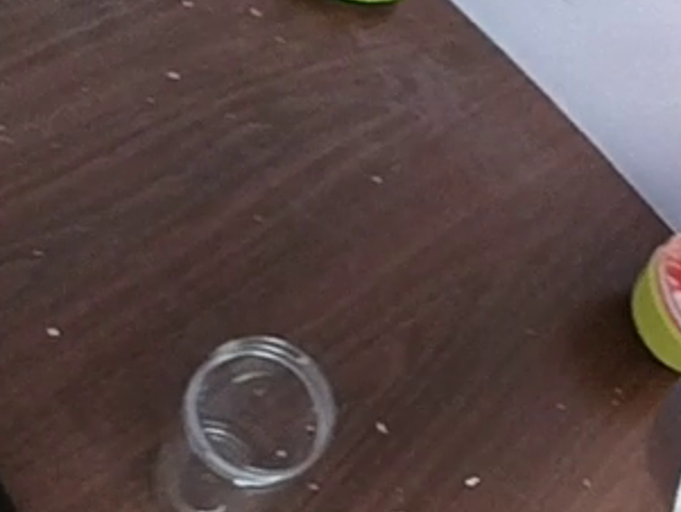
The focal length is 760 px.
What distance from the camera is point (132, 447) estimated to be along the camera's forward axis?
40.0 cm

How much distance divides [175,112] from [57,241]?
13.9cm

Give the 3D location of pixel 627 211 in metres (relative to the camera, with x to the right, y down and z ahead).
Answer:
(0.266, -0.044, 0.674)

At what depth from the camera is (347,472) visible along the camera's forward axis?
43.9 centimetres

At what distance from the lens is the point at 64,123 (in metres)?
0.496

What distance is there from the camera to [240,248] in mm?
496

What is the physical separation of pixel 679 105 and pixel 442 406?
1.389 feet

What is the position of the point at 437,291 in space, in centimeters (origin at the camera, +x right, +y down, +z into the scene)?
(6.9, 2.5, 53.7)

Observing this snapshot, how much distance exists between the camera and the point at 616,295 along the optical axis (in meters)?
0.606

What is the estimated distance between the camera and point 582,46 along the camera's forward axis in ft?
2.428

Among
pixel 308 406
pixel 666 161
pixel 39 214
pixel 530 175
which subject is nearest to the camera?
pixel 308 406

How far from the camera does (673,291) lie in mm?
575

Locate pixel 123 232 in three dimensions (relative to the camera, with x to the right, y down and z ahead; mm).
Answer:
(-137, -16, 469)

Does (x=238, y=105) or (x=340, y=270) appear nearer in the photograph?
(x=340, y=270)

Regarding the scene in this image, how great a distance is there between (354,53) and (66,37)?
24.1 cm

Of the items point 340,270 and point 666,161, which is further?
point 666,161

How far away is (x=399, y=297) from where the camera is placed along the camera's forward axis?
1.709 ft

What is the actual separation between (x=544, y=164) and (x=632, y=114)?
15.5cm

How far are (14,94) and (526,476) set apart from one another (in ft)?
1.434

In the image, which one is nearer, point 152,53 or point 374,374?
point 374,374

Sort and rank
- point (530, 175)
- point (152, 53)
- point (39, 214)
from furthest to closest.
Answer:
point (530, 175) > point (152, 53) > point (39, 214)

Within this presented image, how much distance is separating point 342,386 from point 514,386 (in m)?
0.131

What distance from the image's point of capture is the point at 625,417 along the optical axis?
1.772 feet
